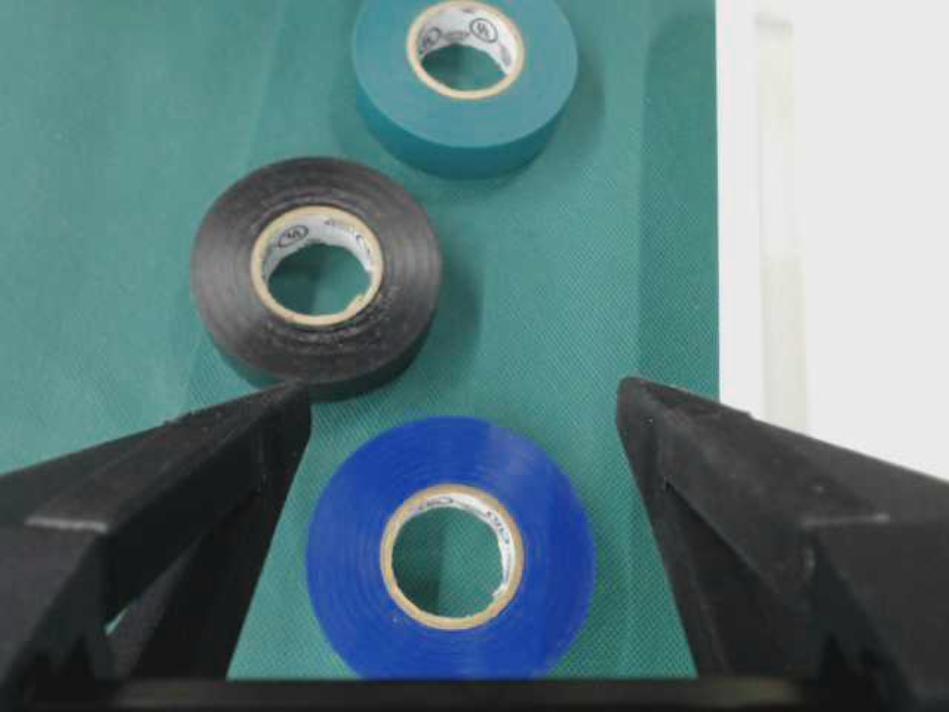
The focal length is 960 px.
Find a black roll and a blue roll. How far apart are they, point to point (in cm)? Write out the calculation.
Black roll: pixel (294, 203), depth ≈ 27.4 cm
Blue roll: pixel (463, 463), depth ≈ 25.4 cm
Difference across the image ≈ 8.7 cm
Depth difference = 27.4 − 25.4 = 2.0 cm
Distance = √(difference across the image² + depth difference²) = √(8.7² + 2.0²) = 8.9 cm
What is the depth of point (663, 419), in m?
0.130
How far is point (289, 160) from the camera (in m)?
0.278
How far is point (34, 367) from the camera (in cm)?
27.0
